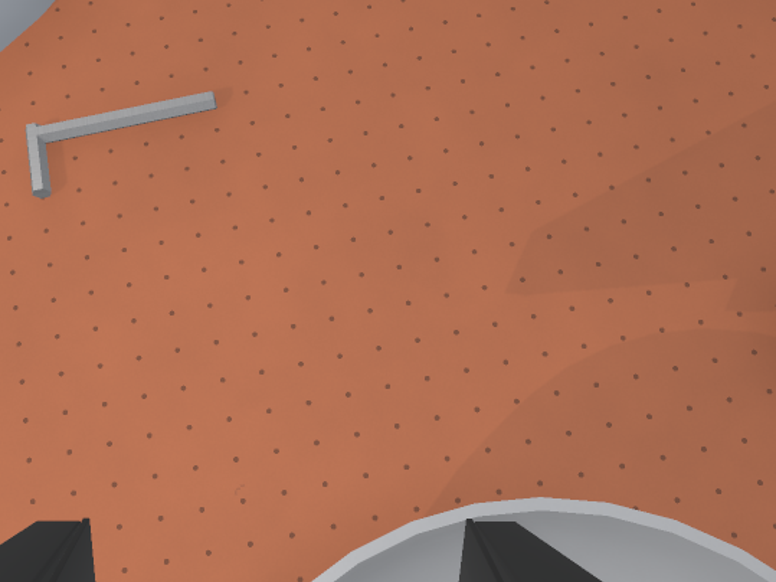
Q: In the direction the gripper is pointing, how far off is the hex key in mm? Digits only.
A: 161
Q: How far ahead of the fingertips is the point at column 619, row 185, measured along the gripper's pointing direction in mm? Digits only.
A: 138
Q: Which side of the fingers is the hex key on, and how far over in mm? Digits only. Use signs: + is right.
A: -69
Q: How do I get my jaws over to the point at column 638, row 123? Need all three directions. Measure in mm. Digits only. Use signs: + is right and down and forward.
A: 137, -80, 150
